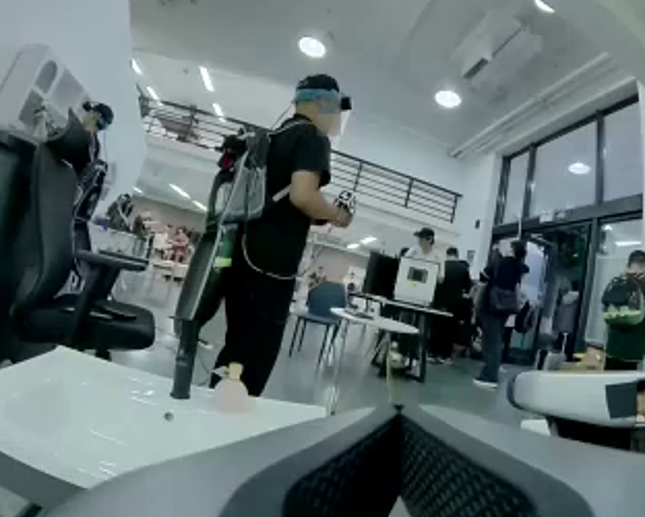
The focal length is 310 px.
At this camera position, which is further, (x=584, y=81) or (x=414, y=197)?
(x=414, y=197)

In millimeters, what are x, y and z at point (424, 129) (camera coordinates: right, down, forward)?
(2322, -3094, 6781)

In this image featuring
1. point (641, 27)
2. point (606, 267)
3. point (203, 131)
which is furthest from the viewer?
point (203, 131)

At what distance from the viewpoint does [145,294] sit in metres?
4.13

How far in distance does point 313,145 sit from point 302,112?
0.26 m

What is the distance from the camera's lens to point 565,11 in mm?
979

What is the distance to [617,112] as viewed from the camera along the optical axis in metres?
3.12

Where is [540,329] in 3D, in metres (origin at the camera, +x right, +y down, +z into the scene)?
(3.601, 1.230, 4.335)

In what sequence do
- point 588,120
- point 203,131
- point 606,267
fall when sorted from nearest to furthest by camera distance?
point 606,267 → point 588,120 → point 203,131

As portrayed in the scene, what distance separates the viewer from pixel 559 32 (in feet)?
10.70

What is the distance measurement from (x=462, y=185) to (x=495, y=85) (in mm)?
2326

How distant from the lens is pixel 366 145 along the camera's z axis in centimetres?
662.1

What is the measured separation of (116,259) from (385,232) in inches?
231.56

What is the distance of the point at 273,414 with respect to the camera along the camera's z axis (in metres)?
0.70

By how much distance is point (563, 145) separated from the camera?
421.1cm

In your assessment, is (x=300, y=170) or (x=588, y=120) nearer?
(x=300, y=170)

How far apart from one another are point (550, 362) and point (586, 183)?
295.0 cm

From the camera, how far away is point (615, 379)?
118mm

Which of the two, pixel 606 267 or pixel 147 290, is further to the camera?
pixel 147 290

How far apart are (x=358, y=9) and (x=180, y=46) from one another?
3.99 metres

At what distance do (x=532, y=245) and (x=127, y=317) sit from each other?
5.83m

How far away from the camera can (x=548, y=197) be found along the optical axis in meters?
4.40

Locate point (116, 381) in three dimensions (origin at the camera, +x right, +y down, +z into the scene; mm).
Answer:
(-477, 272, 653)
